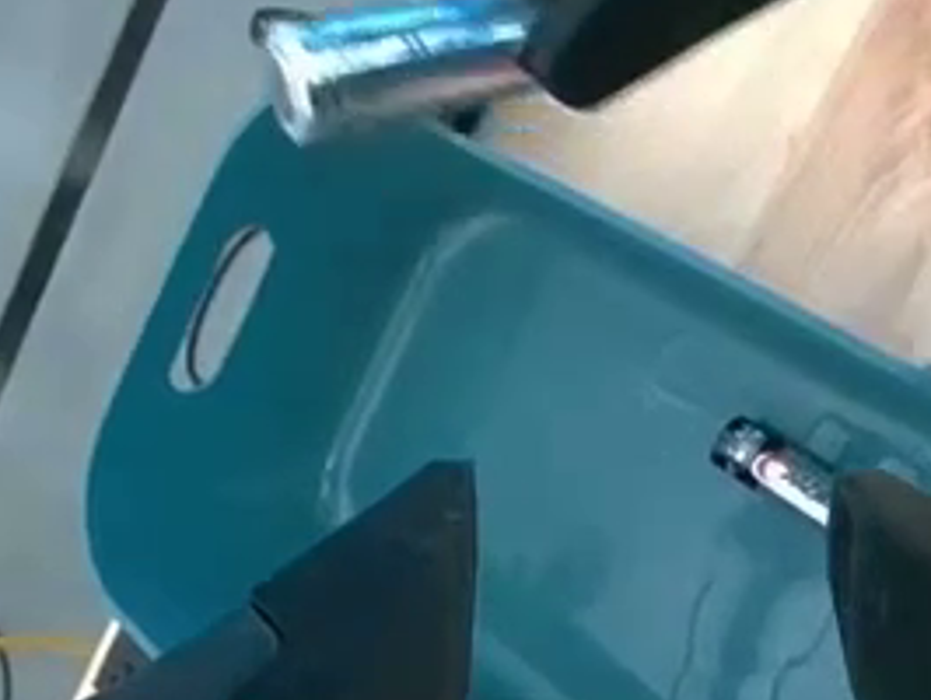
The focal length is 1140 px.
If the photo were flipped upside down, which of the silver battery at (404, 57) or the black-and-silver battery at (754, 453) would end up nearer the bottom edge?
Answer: The silver battery.
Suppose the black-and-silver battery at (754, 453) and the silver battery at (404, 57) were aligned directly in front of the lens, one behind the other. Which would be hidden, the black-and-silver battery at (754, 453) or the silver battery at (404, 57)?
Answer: The black-and-silver battery.
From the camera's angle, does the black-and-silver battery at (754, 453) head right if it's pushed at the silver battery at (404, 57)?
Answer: No.
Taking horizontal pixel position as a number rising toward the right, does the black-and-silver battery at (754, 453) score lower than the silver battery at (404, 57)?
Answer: No.
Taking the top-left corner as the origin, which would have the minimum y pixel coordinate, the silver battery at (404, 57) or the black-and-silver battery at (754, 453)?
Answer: The silver battery.
